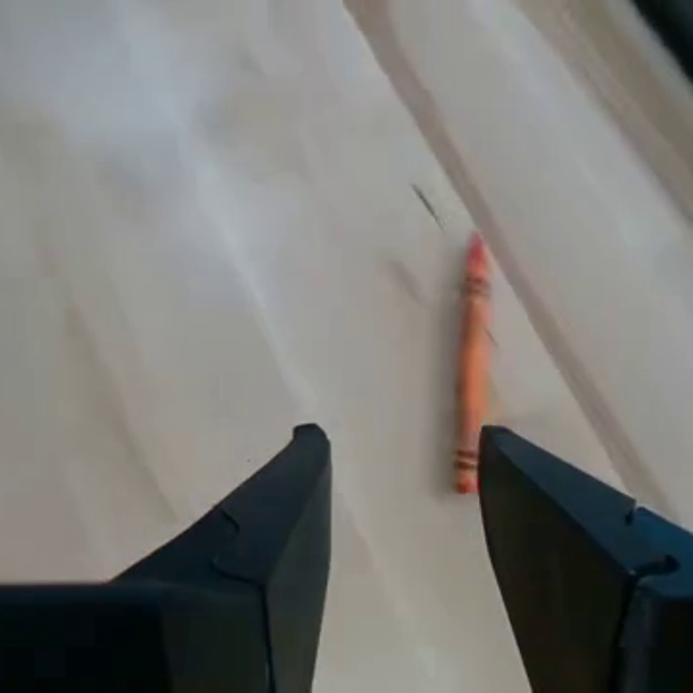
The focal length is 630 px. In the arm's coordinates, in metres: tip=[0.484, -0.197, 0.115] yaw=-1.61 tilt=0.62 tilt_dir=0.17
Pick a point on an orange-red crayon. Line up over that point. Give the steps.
Orange-red crayon: pixel (472, 355)
Spot straight below the gripper: (433, 477)
Offset right in the image ≈ 0.015 m
Offset up in the image ≈ 0.043 m
Image right, in the arm's axes = (cos(yaw), sin(yaw)) = (cos(-1.61), sin(-1.61)) = (-0.039, -0.999)
Image up, in the arm's axes = (-sin(yaw), cos(yaw)) = (0.999, -0.039)
Move = offset right × image right + offset up × image up = 0.015 × (-0.039, -0.999) + 0.043 × (0.999, -0.039) = (0.042, -0.017) m
Goal = tip + move = (0.484, -0.197) + (0.042, -0.017) = (0.526, -0.214) m
Length of the move = √(0.042² + (-0.017)²) = 0.045 m
Lined up before the move (within 0.02 m)? 0.045 ≥ 0.02, so no
